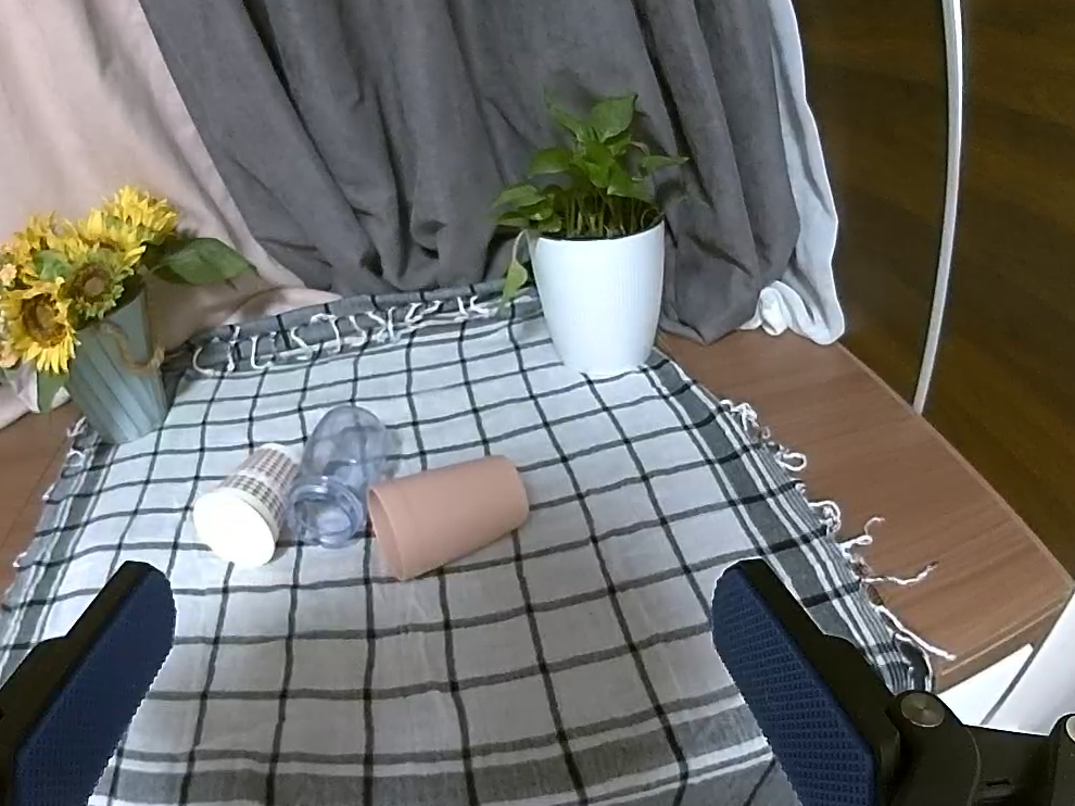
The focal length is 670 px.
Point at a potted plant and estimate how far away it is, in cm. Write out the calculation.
Pixel: (585, 215)
Opposite edges: (499, 217), (663, 243)
Apparent size = √((663 - 499)² + (243 - 217)²) = 166 px
Real size ≈ 16.1 cm
Depth = focal length × real size / apparent size = 670 × 16.1 / 166 = 65.0 cm
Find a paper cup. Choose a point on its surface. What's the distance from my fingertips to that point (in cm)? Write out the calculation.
Where the fingertips would meet: pixel (447, 560), depth ≈ 12.9 cm
Paper cup: pixel (429, 519), depth ≈ 45.8 cm
Forward = object depth - fingertip depth = 45.8 - 12.9 = 32.9 cm
Right of the fingertips ≈ -1.0 cm
Down from the fingertips ≈ 6.3 cm
Total distance = √(forward² + right² + down²) = √(32.9² + (-1.0)² + 6.3²) = 33.5 cm
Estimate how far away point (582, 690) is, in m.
0.37
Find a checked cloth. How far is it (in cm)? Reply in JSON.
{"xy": [526, 710], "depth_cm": 37.0}
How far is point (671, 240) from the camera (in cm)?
70.3
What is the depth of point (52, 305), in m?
0.57
